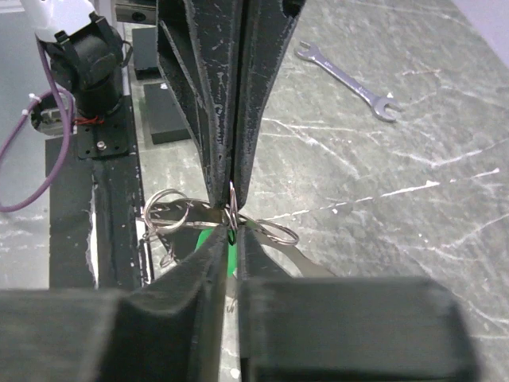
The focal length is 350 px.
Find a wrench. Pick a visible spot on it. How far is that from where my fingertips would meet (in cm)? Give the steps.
Where the fingertips would meet: at (233, 233), depth ~ 14.9 cm
Wrench: at (309, 55), depth ~ 62.8 cm
Ahead = object depth - fingertip depth = 62.8 - 14.9 = 47.9 cm
Right of the fingertips ~ 12.0 cm
Down from the fingertips ~ -26.3 cm
Distance = sqrt(ahead**2 + right**2 + down**2) = sqrt(47.9**2 + 12.0**2 + (-26.3)**2) = 55.9 cm
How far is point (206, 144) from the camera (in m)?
0.15
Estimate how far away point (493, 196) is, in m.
0.52
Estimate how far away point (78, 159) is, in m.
0.49
